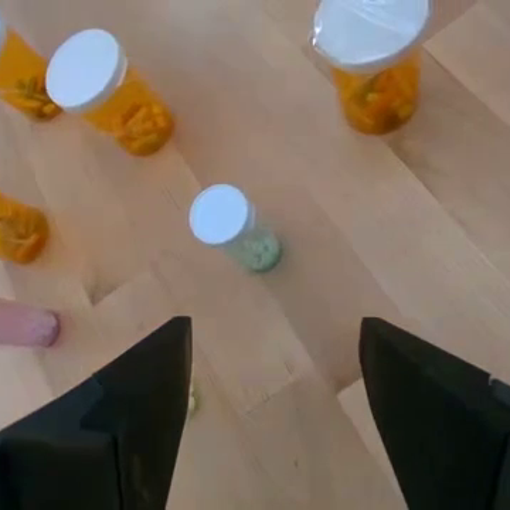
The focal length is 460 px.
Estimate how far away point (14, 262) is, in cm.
29.4
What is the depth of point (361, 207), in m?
0.23
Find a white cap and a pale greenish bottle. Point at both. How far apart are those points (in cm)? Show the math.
White cap: pixel (87, 68), depth: about 23.0 cm
Pale greenish bottle: pixel (225, 225), depth: about 18.7 cm
Gap in the image plane: about 10.8 cm
Depth gap = 23.0 - 18.7 = 4.3 cm
Total distance = sqrt(gap in the image plane^2 + depth gap^2) = sqrt(10.8^2 + 4.3^2) = 11.6 cm
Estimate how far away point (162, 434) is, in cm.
7.6
